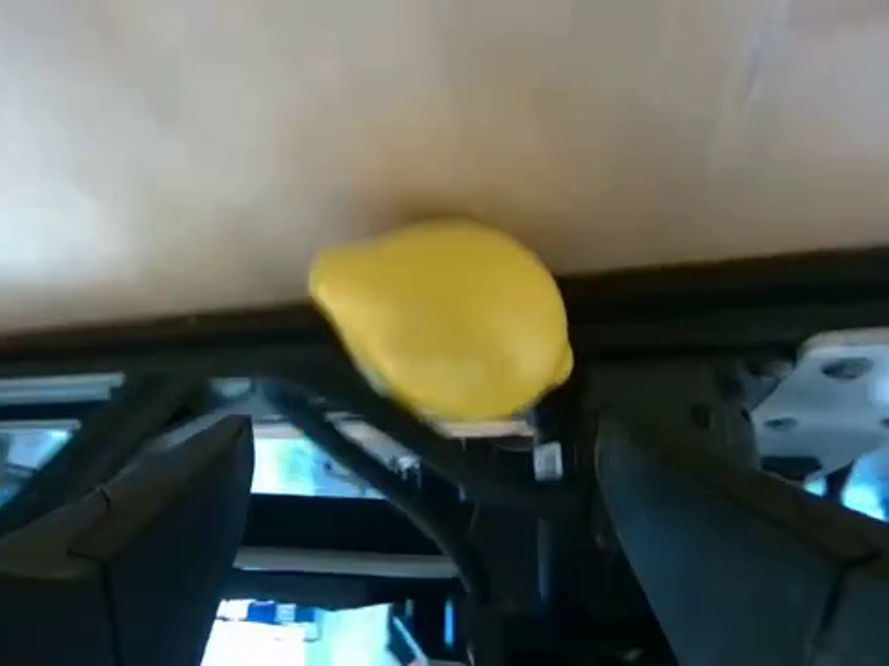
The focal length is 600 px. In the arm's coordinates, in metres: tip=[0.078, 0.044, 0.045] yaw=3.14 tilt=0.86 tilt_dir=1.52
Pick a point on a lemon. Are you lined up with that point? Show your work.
Lemon: at (441, 319)
Going straight down, the gripper lands at: (429, 268)
Error right in the picture ≈ 0.004 m
Error up in the picture ≈ -0.005 m
Picture right, in the arm's axes = (cos(yaw), sin(yaw)) = (cos(3.14), sin(3.14)) = (-1.000, 0.002)
Picture up, in the arm's axes = (-sin(yaw), cos(yaw)) = (-0.002, -1.000)
Move = error right * picture right + error up * picture up = 0.004 * (-1.000, 0.002) + (-0.005) * (-0.002, -1.000) = (-0.004, 0.005) m
Goal = tip + move = (0.078, 0.044) + (-0.004, 0.005) = (0.074, 0.049) m
Distance to move = sqrt((-0.004)^2 + 0.005^2) = 0.006 m
Lined up (within 0.02 m)? 0.006 < 0.02, so yes
